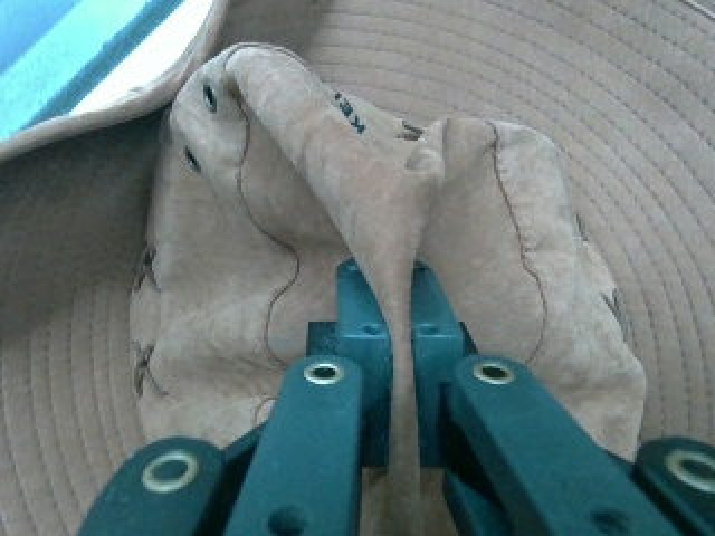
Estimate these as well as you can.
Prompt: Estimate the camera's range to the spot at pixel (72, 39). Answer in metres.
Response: 1.305 metres

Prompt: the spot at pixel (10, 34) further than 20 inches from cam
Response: yes

